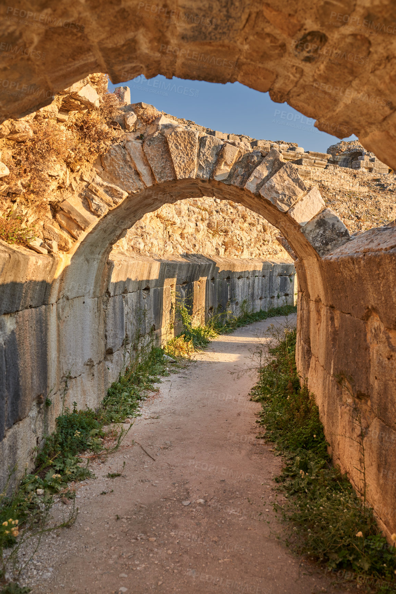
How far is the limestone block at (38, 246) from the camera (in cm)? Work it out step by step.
Edge pixels: (29, 242), (47, 252)
Actual span ≈ 20.3 cm
Span in pixels = √((47 − 29)² + (252 − 242)²) = 21 px
Focal length ≈ 400 px
Depth = focal length × actual span / span in pixels = 400 × 20.3 / 21 = 386.7 cm
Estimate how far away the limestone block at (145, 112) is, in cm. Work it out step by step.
Edge pixels: (132, 103), (152, 122)
Actual span ≈ 30.4 cm
Span in pixels = √((152 − 132)² + (122 − 103)²) = 28 px
Depth = focal length × actual span / span in pixels = 400 × 30.4 / 28 = 434.3 cm
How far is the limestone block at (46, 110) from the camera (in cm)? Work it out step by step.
Edge pixels: (36, 117), (56, 105)
Actual span ≈ 23.3 cm
Span in pixels = √((56 − 36)² + (117 − 105)²) = 23 px
Depth = focal length × actual span / span in pixels = 400 × 23.3 / 23 = 405.2 cm
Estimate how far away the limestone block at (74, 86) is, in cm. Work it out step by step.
Edge pixels: (61, 93), (87, 77)
Actual span ≈ 30.1 cm
Span in pixels = √((87 − 61)² + (93 − 77)²) = 31 px
Depth = focal length × actual span / span in pixels = 400 × 30.1 / 31 = 388.4 cm
